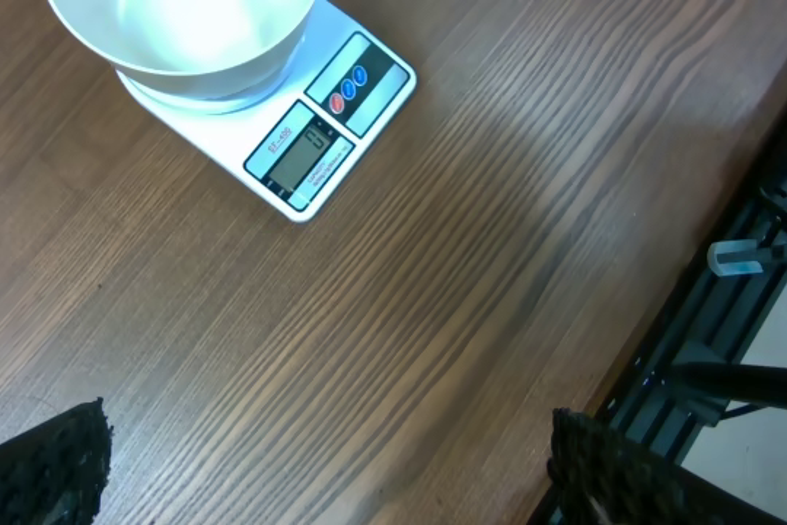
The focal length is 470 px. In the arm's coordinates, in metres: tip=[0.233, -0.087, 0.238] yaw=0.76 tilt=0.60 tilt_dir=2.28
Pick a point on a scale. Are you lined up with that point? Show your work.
Scale: pixel (287, 133)
Going straight down, the gripper lands at: (325, 359)
Error right in the picture ≈ -0.031 m
Error up in the picture ≈ 0.162 m
Picture right, in the arm's axes = (cos(yaw), sin(yaw)) = (cos(0.76), sin(0.76)) = (0.725, 0.689)
Picture up, in the arm's axes = (-sin(yaw), cos(yaw)) = (-0.689, 0.725)
Move = error right × picture right + error up × picture up = -0.031 × (0.725, 0.689) + 0.162 × (-0.689, 0.725) = (-0.134, 0.096) m
New position = tip + move = (0.233, -0.087) + (-0.134, 0.096) = (0.099, 0.009) m
Length of the move = √((-0.134)² + 0.096²) = 0.165 m
Lined up (within 0.02 m)? 0.165 ≥ 0.02, so no
